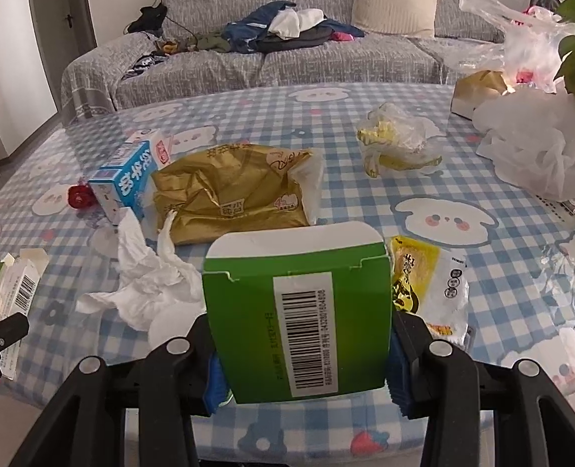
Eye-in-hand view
(1) between the spot at x=152, y=307 and the spot at x=180, y=92 which is further from camera
Solution: The farther one is the spot at x=180, y=92.
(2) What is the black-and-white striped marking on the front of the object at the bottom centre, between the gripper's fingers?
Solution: a barcode
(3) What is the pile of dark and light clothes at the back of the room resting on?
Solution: a sofa
(4) distance camera the spot at x=249, y=460
[centimeters]
Solution: Roughly 16.1 cm from the viewpoint.
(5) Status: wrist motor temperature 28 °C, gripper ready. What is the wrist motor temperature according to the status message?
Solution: The wrist motor temperature is 28 °C.
(6) Does the green barcode box at x=301, y=307 lie beyond 17 cm of the camera?
Solution: No.
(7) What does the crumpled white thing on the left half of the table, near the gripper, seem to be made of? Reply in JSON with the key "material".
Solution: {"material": "thin plastic"}
